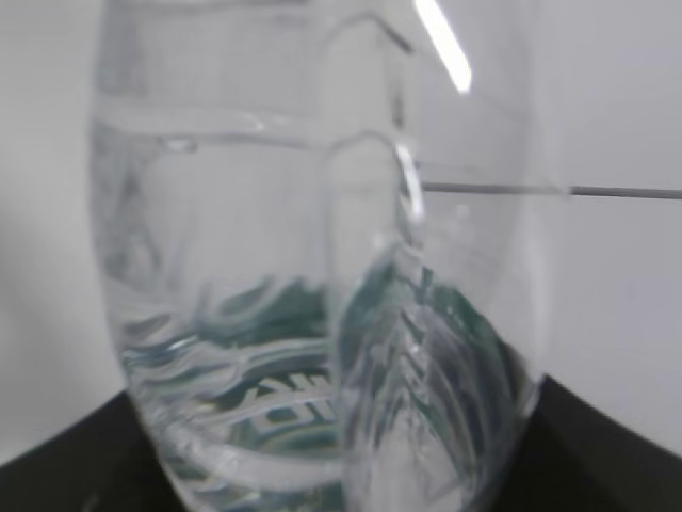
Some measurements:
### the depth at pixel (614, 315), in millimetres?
Approx. 263 mm.

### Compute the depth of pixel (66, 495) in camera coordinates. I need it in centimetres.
Approx. 6.0 cm.

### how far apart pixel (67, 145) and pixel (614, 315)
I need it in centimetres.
Approx. 26.7 cm.

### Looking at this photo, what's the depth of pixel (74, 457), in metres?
Approx. 0.070 m.

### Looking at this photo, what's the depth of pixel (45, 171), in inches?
Approx. 8.3 in.

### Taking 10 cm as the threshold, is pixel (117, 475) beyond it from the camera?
No.

